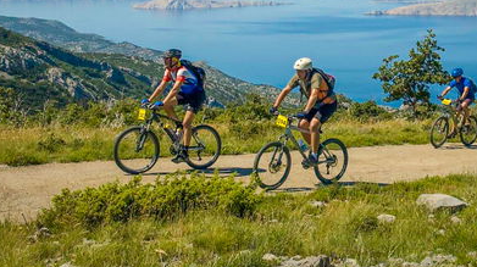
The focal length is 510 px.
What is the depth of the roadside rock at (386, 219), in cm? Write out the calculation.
Opposite edges: (376, 218), (396, 218)
Real span ≈ 27.4 cm
Span in pixels = 396 - 376 = 20 px
Depth = focal length * real span / span in pixels = 510 * 27.4 / 20 = 698.7 cm
